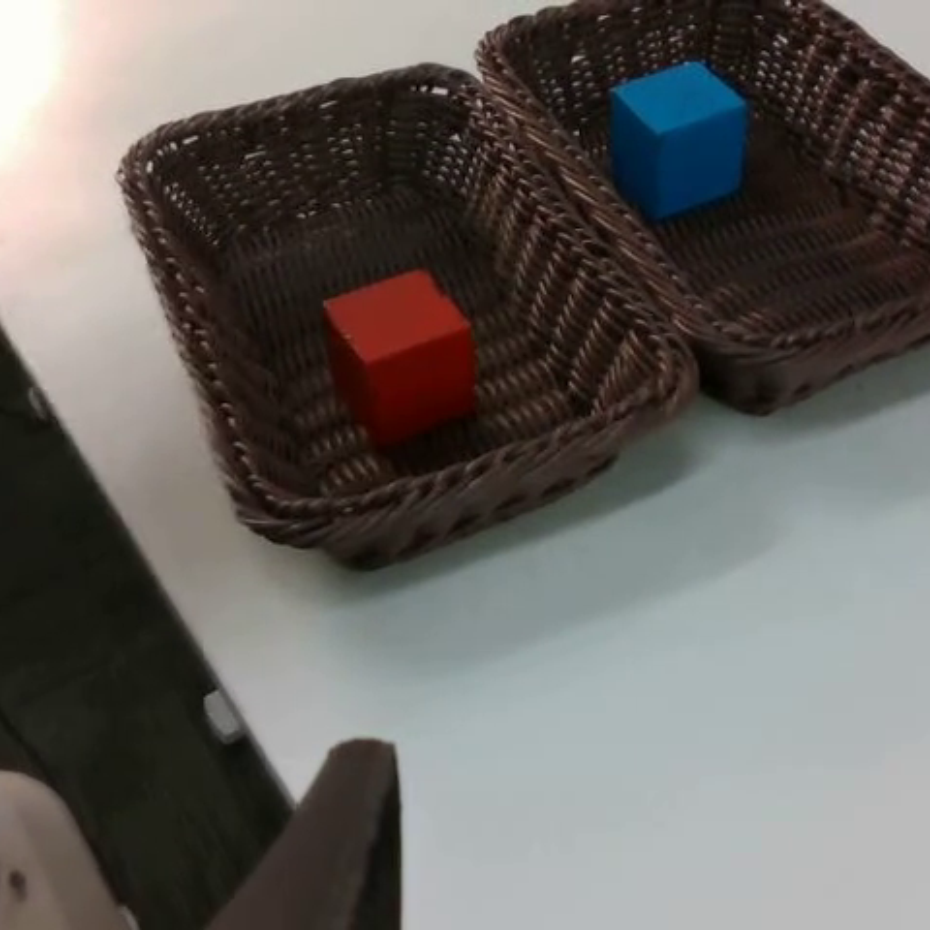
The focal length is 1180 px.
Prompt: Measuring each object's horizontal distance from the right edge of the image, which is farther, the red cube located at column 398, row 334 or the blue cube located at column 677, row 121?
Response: the red cube

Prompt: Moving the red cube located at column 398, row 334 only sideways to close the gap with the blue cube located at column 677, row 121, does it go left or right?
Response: right

